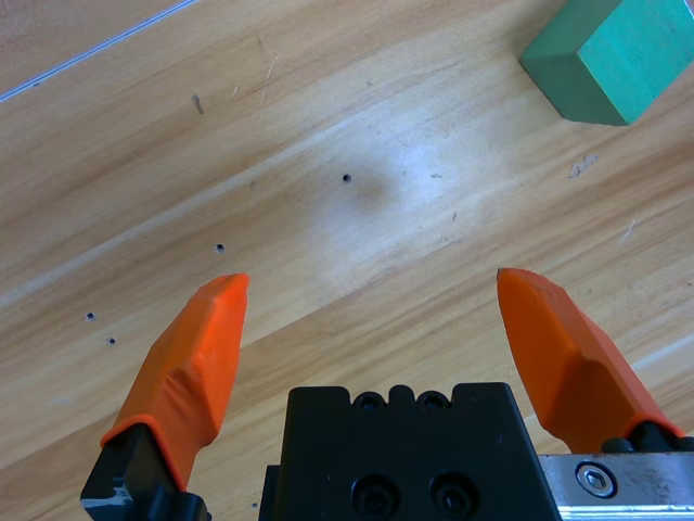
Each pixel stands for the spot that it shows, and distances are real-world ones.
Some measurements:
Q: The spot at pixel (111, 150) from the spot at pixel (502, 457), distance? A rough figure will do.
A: Taking depth into account, the spot at pixel (111, 150) and the spot at pixel (502, 457) are 182 millimeters apart.
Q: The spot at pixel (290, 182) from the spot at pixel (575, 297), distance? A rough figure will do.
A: Taking depth into account, the spot at pixel (290, 182) and the spot at pixel (575, 297) are 177 millimeters apart.
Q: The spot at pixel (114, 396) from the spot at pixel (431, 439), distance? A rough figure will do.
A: Taking depth into account, the spot at pixel (114, 396) and the spot at pixel (431, 439) are 202 millimeters apart.
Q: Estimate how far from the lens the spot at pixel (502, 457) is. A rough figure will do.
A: The z-distance from the camera to the spot at pixel (502, 457) is 66 millimeters.
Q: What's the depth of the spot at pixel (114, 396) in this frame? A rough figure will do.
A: The distance from the camera to the spot at pixel (114, 396) is 217 millimeters.
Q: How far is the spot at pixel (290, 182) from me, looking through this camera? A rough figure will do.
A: The spot at pixel (290, 182) has a depth from the camera of 195 millimeters.
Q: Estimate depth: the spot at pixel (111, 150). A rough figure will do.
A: The range from the camera to the spot at pixel (111, 150) is 176 millimeters.
